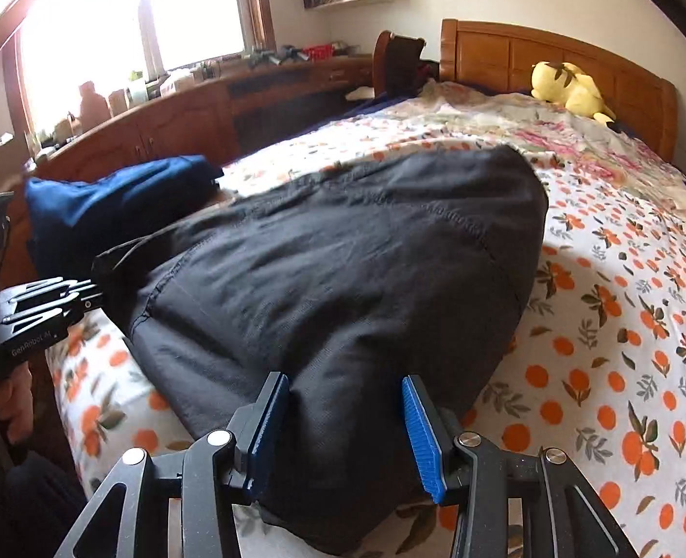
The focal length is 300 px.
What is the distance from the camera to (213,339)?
0.398 ft

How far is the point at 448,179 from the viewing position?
0.18 m

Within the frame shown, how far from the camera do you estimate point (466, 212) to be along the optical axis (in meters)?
0.16

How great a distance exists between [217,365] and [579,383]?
21.9 cm

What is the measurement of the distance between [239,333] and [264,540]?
4.18 inches

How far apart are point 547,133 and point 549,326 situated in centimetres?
98.4

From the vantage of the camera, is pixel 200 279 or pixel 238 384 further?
pixel 200 279

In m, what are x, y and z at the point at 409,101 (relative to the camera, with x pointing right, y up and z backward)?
(0.259, 0.713, -1.025)

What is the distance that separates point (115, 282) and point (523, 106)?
1517 millimetres

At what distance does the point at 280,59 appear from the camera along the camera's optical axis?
1.24 meters

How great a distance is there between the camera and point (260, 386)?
10.8cm

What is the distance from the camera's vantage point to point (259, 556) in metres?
0.10

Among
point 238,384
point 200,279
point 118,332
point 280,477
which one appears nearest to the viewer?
point 280,477

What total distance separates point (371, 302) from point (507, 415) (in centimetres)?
10.9

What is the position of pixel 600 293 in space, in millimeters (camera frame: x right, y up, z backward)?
(244, -7, -205)

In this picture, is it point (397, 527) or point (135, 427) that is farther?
point (135, 427)

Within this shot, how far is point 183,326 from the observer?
128mm

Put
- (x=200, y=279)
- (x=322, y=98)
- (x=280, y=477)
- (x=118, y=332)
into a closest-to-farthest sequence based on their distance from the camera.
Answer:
1. (x=280, y=477)
2. (x=200, y=279)
3. (x=118, y=332)
4. (x=322, y=98)

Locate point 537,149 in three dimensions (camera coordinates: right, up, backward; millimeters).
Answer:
(483, 340, -585)

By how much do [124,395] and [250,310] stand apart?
0.15m

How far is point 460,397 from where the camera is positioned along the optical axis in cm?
12.0

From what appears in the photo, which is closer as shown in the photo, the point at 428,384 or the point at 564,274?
the point at 428,384

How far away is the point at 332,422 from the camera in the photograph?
93 millimetres
